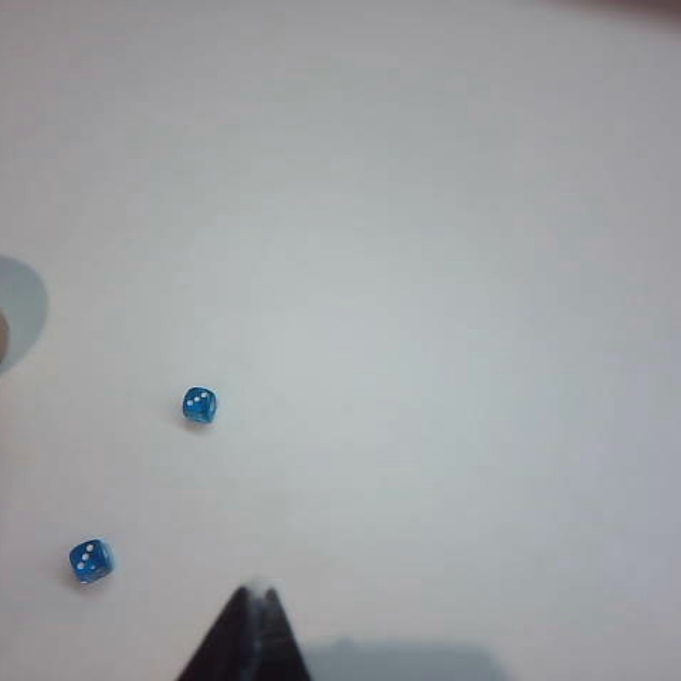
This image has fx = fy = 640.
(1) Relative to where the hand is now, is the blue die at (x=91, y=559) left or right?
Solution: left
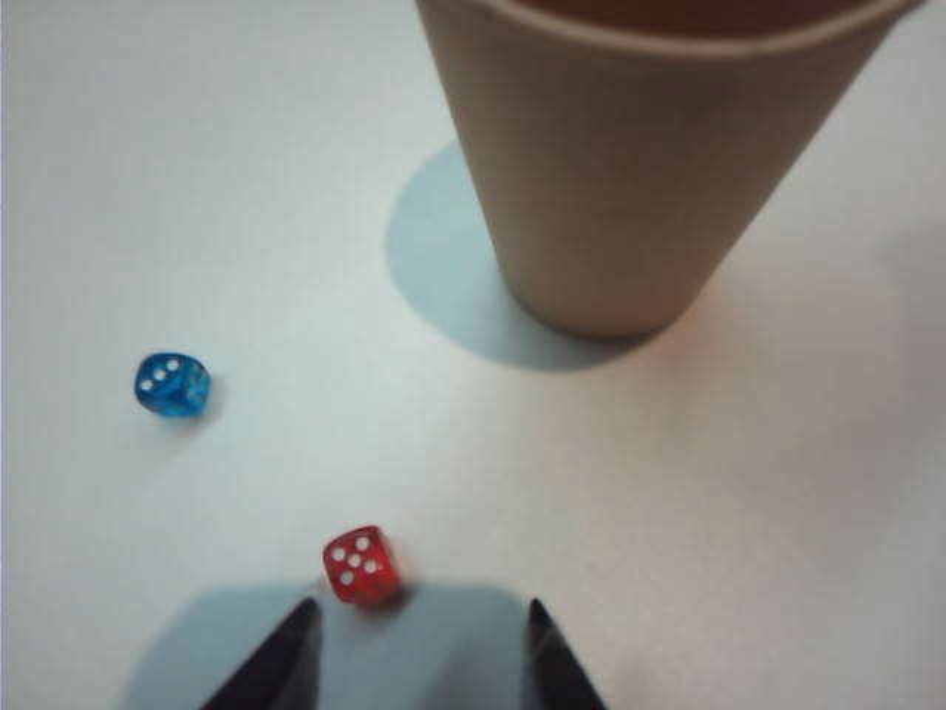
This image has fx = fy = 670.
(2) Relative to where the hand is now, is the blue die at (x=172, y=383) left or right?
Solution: left
